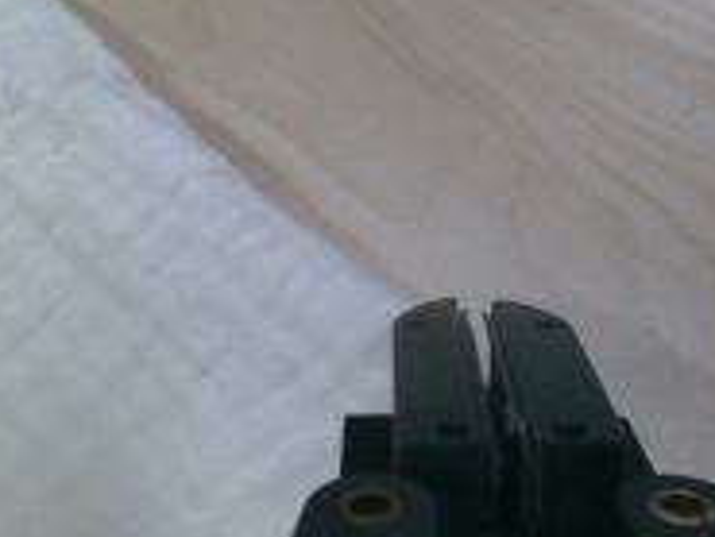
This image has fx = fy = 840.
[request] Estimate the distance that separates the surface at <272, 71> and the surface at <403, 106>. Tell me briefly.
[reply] Roughly 0.032 meters in a straight line.
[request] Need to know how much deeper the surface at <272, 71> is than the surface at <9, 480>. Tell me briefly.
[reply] About 0.059 meters further away.
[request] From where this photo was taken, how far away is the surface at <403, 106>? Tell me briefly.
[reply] Approximately 0.157 meters.
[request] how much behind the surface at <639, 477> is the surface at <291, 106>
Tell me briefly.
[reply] Around 0.095 meters deeper.
